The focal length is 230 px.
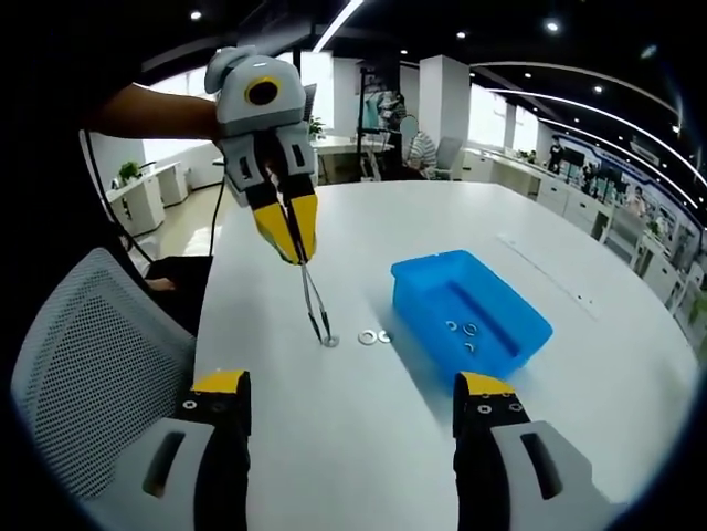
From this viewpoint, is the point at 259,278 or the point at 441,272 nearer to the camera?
the point at 441,272

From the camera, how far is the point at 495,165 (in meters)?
2.456

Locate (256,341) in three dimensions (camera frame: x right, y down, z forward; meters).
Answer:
(-0.107, 0.077, 0.230)

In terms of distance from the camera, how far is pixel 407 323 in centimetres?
25.7

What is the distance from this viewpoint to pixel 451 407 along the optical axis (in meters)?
0.171

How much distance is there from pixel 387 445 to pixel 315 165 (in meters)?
0.236

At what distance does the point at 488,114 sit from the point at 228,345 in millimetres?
6005

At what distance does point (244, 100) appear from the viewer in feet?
0.432

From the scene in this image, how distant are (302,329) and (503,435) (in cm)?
22.9

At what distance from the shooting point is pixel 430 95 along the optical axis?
10.522ft

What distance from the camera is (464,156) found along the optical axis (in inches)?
133.48

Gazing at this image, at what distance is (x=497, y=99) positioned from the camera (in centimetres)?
361.6

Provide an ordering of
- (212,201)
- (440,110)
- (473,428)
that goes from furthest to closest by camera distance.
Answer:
(440,110) → (212,201) → (473,428)

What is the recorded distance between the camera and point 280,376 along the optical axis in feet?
0.650

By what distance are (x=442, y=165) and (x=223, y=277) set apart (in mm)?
2481

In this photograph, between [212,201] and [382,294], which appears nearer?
[382,294]

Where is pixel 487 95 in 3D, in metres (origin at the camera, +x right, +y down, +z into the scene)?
(3.028, -3.987, 3.539)
